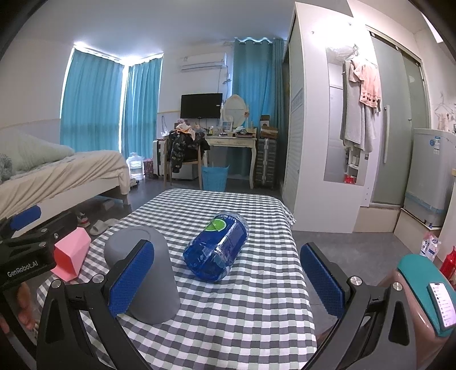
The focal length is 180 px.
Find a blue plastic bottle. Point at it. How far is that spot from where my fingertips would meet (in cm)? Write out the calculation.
Where the fingertips would meet: pixel (229, 239), depth ≈ 12.9 cm
Blue plastic bottle: pixel (218, 248), depth ≈ 21.1 cm
Ahead = object depth − fingertip depth = 21.1 − 12.9 = 8.2 cm
Right of the fingertips ≈ -1.3 cm
Down from the fingertips ≈ 3.5 cm
Total distance = √(ahead² + right² + down²) = √(8.2² + (-1.3)² + 3.5²) = 9.0 cm
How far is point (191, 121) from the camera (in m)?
2.79
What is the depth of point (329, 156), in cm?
113.5
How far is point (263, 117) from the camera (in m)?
2.53
